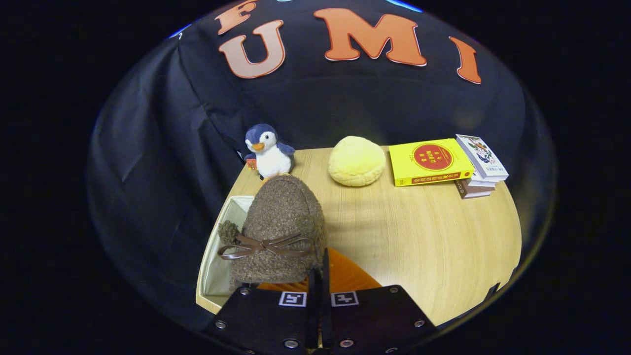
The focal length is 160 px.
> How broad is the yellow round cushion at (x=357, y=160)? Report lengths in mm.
164
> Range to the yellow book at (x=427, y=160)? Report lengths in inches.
16.9
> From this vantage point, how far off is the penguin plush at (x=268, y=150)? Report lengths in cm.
47.9
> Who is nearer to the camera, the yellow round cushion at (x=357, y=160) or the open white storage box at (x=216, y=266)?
open white storage box
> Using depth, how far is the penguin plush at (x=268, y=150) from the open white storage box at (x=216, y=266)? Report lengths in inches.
15.8
